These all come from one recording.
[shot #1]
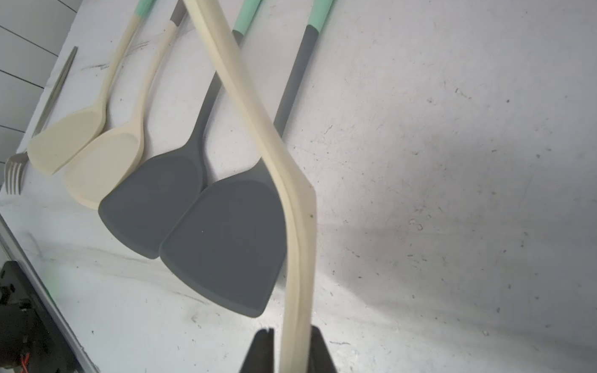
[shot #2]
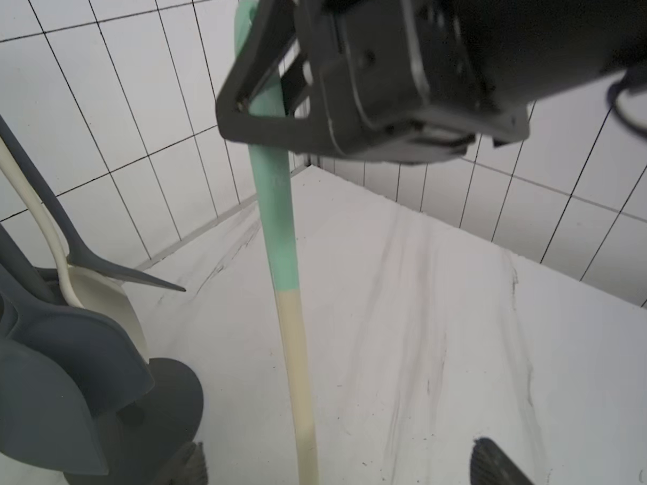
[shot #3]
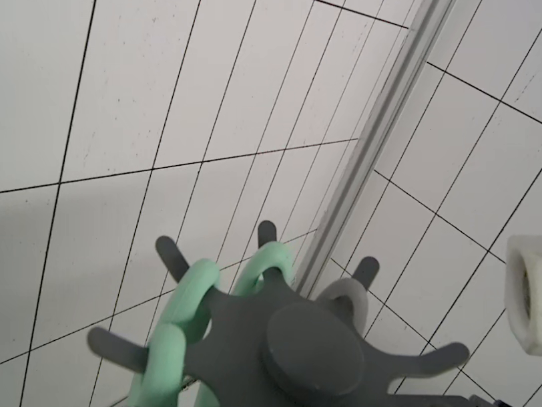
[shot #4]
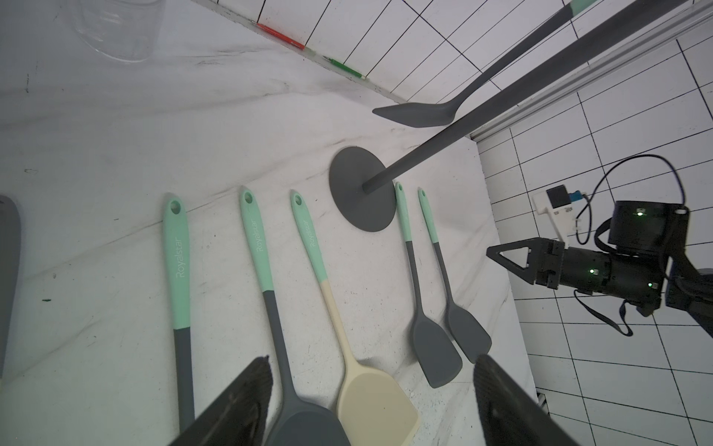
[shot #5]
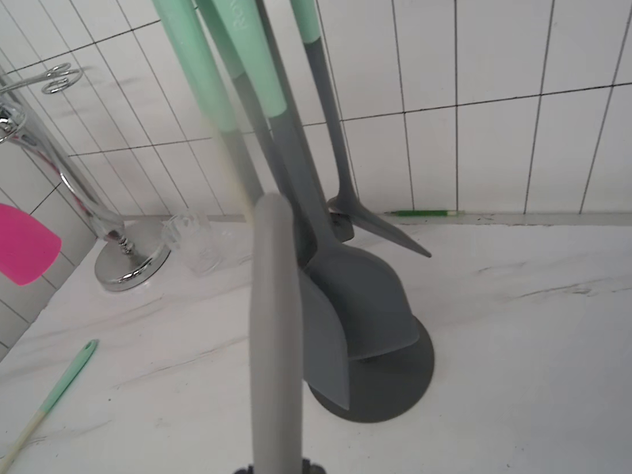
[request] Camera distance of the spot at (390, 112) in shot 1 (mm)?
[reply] 204
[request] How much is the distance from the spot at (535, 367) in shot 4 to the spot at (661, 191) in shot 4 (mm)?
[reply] 469
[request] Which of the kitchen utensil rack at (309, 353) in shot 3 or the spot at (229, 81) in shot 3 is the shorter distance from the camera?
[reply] kitchen utensil rack at (309, 353) in shot 3
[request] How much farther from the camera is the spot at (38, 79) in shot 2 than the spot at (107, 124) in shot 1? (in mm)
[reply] 71
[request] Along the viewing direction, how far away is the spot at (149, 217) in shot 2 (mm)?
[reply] 579
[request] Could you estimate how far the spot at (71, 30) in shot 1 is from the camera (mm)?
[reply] 430
